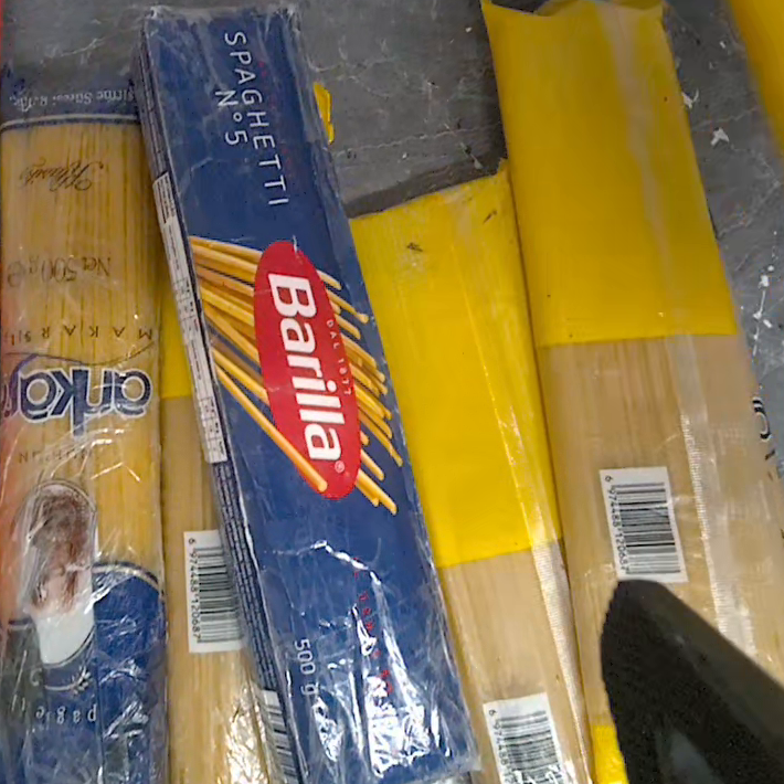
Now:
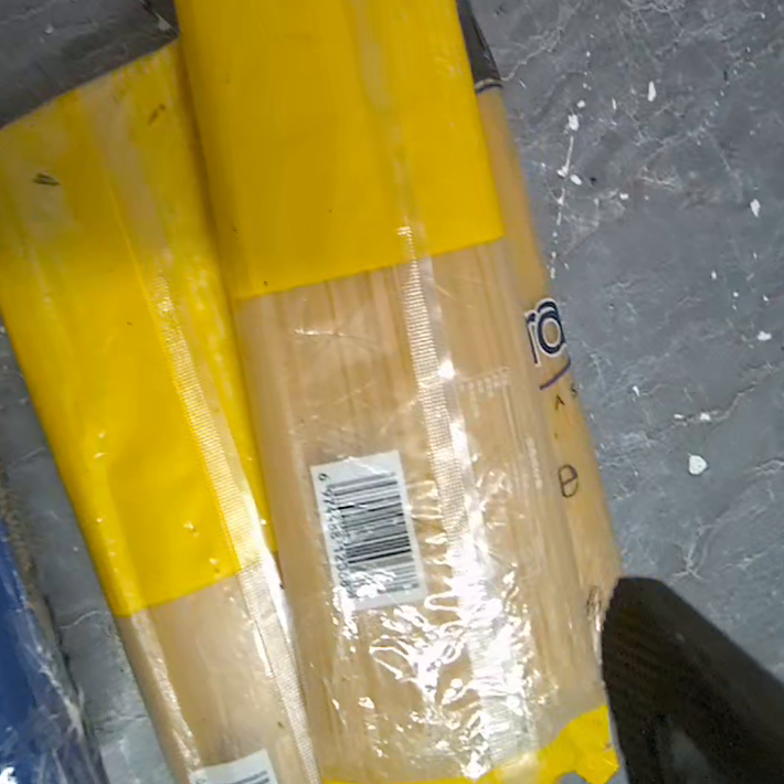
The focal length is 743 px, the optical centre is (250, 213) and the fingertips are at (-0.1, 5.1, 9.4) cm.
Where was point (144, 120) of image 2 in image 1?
[482, 219]
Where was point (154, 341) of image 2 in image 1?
[479, 369]
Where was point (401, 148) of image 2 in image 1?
[668, 258]
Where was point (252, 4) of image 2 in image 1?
[568, 153]
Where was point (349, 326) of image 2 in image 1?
[630, 374]
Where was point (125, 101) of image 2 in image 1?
[471, 204]
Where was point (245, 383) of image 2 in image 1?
[544, 408]
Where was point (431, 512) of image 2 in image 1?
[690, 517]
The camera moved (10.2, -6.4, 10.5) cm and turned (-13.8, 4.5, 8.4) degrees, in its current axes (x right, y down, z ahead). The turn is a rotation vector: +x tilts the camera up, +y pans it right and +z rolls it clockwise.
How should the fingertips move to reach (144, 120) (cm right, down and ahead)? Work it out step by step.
Match in image 1: (482, 219)
Lens distortion: small
With the camera's turn undone = (482, 219) rotated by (13.8, -4.5, -8.4) degrees = (411, 9)
Shift in x = 411 - 144 = 267 px
Pixels from centre = 411 - 250 = 161 px
Depth = (focal length * move right - pixels from centre * move ahead) / shift = (743 * 10.2 - 161 * 10.5) / 267 = (7578.6 - 1690.5) / 267 = 5888.1 / 267 = 22.1 cm
Right of the camera ~ -3.2 cm
Down from the camera ~ -2.6 cm
Offset = (right, down, depth) - fingertips = (-3.2, -2.6, 22.1) - (-0.1, 5.1, 9.4) = (-3.1, -7.7, 12.7) cm
Would closing now pinch that exact spot? no
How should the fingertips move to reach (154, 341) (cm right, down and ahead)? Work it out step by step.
Match in image 1: (479, 369)
Lens distortion: small
With the camera's turn undone = (479, 369) rotated by (13.8, -4.5, -8.4) degrees = (420, 158)
Shift in x = 420 - 154 = 266 px
Pixels from centre = 420 - 250 = 170 px
Depth = (focal length * move right - pixels from centre * move ahead) / shift = (743 * 10.2 - 170 * 10.5) / 266 = (7578.6 - 1785) / 266 = 5793.6 / 266 = 21.8 cm
Right of the camera ~ -2.8 cm
Down from the camera ~ 3.5 cm
Offset = (right, down, depth) - fingertips = (-2.8, 3.5, 21.8) - (-0.1, 5.1, 9.4) = (-2.7, -1.6, 12.4) cm
Would closing now pinch that exact spot? no
